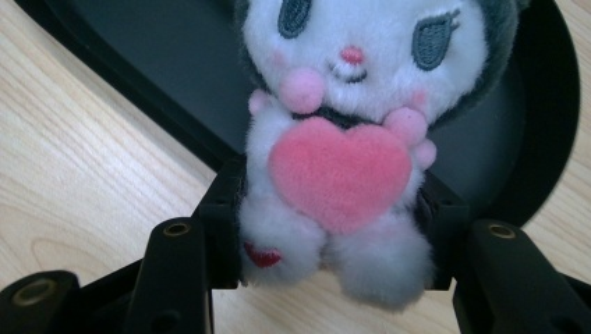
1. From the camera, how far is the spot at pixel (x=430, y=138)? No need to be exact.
0.16 metres from the camera.
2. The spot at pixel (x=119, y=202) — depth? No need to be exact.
The camera is 0.16 metres from the spot at pixel (x=119, y=202).
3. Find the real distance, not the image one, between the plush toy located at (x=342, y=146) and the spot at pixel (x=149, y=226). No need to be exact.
roughly 0.13 metres
